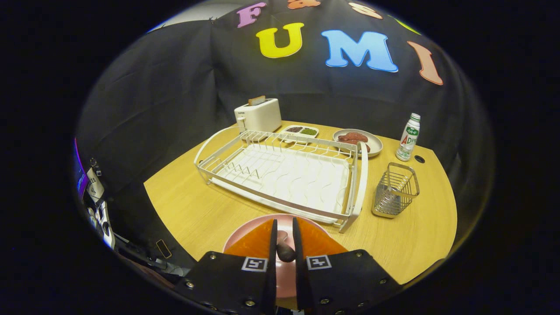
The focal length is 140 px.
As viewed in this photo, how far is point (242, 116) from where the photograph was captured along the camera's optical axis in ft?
1.687

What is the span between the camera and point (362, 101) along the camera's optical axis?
0.544m

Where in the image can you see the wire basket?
(395, 190)

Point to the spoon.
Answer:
(285, 250)

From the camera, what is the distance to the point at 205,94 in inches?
29.30

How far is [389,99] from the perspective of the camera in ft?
1.494

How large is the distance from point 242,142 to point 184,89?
23.07 inches

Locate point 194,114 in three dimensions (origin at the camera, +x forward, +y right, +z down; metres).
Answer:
(0.728, -0.570, -0.351)

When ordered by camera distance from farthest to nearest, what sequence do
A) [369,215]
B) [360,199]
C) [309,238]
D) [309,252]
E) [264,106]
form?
[264,106], [369,215], [360,199], [309,238], [309,252]

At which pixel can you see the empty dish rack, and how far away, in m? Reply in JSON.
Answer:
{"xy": [284, 175], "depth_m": 0.389}

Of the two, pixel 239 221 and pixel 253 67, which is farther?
pixel 253 67

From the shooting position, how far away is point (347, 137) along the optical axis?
0.546m

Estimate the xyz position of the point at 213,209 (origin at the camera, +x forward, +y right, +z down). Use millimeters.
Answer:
(304, -173, 131)

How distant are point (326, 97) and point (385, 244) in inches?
27.91

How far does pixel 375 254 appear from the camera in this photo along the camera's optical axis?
0.545 feet

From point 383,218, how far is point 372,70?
66.2cm

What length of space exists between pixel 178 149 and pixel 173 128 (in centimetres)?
15.3

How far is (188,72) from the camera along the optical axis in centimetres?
54.1

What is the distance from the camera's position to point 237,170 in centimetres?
42.6

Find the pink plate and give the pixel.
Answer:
[286,281]

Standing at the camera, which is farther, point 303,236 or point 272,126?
point 272,126
